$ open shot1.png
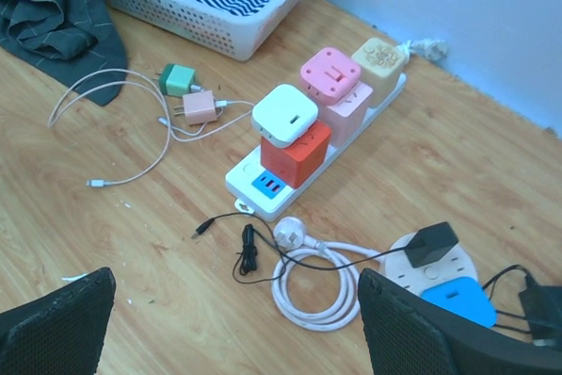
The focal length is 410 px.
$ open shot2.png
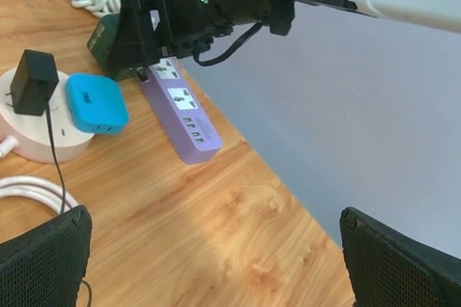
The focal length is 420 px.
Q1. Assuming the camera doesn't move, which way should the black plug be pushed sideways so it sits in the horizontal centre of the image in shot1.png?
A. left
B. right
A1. A. left

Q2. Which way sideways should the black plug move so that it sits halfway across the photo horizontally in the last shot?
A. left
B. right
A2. B. right

